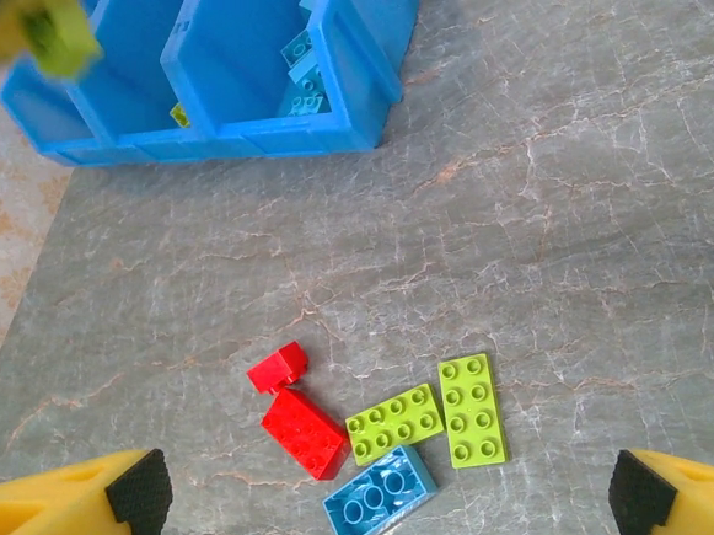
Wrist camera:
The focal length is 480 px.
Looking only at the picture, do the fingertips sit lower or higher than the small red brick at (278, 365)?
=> lower
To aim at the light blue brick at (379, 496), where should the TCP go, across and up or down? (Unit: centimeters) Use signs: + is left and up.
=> (0.5, -16.7)
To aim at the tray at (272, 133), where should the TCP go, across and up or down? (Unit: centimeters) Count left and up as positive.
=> (9.2, 1.9)
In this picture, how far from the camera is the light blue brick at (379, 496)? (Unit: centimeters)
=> 29.1
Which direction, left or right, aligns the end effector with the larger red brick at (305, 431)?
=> left
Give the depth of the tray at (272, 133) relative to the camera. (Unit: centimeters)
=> 38.1
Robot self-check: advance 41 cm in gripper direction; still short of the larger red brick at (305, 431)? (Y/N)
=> N
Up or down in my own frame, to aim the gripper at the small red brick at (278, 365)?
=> down
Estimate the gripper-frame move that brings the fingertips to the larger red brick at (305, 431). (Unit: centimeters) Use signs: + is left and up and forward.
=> (5.5, -15.3, 18.0)
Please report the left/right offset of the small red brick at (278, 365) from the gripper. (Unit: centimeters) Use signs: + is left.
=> 7.6
